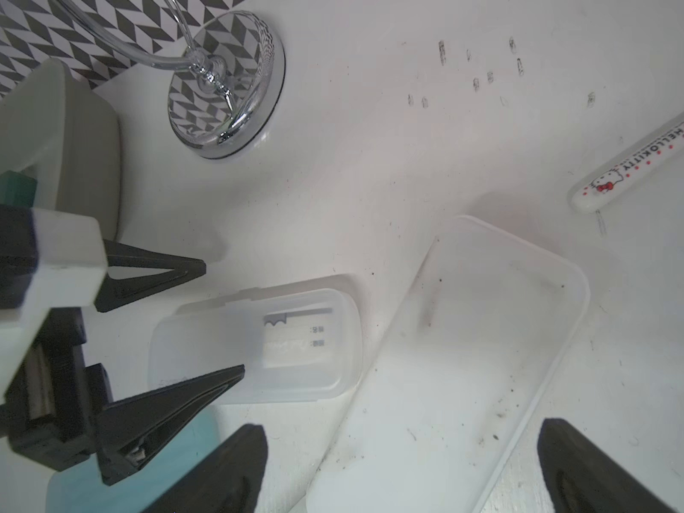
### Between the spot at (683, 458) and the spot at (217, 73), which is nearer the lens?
the spot at (683, 458)

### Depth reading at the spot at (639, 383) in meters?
about 0.137 meters

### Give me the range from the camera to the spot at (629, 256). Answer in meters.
about 0.148 meters

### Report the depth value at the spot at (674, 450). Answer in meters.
about 0.126 meters

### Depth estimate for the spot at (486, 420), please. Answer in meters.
about 0.143 meters

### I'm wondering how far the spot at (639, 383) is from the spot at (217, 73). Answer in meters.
about 0.405 meters

